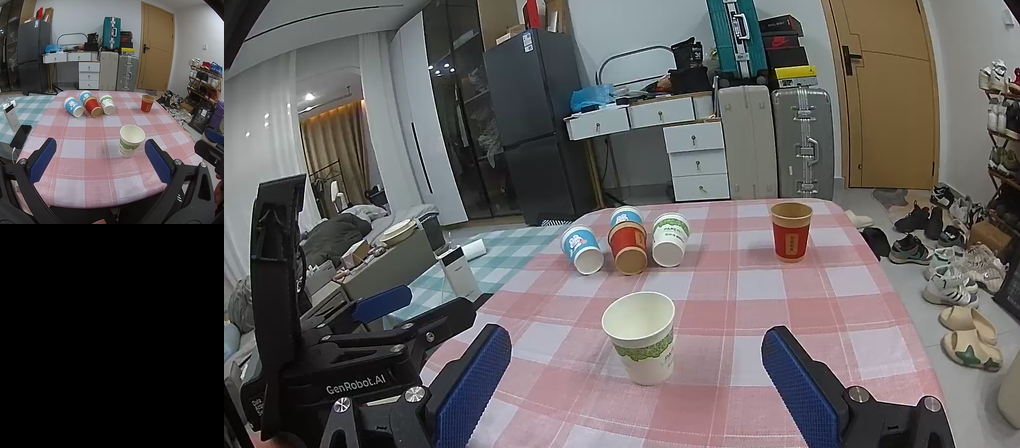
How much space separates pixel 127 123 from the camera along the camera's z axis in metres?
0.480

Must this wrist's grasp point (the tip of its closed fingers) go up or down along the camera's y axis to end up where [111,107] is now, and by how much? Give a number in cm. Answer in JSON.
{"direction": "up", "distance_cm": 5.2}

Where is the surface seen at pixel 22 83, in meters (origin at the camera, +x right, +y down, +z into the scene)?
(-1.773, -0.566, 1.499)

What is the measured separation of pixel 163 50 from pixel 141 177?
2.906m

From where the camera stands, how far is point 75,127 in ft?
1.353

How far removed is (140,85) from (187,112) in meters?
1.426

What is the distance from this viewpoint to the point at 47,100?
2.548 ft

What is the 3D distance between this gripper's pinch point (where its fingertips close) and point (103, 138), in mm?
264

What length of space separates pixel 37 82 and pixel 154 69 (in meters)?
2.693

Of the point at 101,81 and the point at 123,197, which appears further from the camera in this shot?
the point at 101,81

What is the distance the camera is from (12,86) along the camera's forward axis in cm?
155.5

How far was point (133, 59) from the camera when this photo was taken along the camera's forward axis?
5.548 ft

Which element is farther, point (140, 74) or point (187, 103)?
point (140, 74)

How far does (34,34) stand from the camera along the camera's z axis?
1.092m

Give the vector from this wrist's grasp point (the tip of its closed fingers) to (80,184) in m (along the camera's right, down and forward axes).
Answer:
(-0.062, 0.159, 0.090)

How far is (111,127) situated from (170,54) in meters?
2.937

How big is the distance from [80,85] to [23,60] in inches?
50.93

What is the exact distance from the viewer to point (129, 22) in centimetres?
172.5

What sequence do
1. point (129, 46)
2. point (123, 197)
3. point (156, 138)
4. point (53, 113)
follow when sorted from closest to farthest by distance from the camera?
point (123, 197)
point (156, 138)
point (53, 113)
point (129, 46)

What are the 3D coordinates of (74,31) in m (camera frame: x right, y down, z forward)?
(-0.740, -1.699, 1.643)

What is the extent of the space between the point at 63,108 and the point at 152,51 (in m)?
2.534

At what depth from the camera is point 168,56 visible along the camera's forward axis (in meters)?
2.279

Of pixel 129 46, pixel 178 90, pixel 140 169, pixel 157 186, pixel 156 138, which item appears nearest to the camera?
pixel 157 186

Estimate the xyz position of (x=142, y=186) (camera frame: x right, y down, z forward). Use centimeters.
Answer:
(9.1, 20.5, 23.1)

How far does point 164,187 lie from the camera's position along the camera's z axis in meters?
0.224

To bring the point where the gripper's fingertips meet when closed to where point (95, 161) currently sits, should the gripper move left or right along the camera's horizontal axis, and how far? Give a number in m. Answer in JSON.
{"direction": "left", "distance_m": 0.032}

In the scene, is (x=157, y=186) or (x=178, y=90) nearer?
(x=157, y=186)
